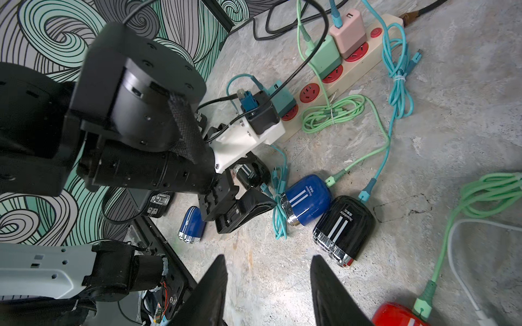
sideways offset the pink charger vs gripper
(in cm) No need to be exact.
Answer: right 12
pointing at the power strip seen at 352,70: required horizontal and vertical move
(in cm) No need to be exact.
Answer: right 13 / up 8
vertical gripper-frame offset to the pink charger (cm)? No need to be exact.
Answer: up 12
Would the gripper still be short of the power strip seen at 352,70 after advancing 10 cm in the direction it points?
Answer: Yes
